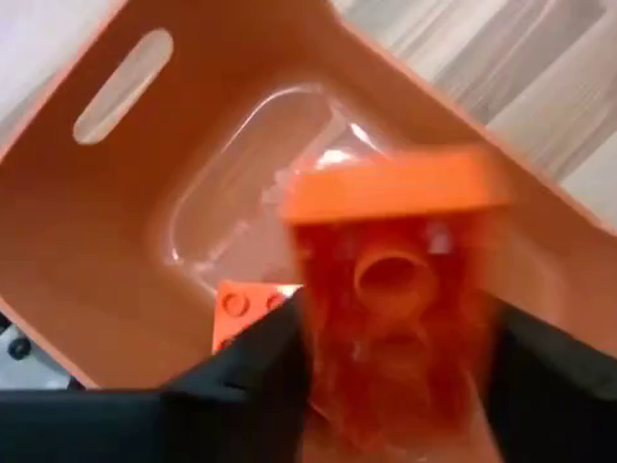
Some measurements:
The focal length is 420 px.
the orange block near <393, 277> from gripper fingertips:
4.0 cm.
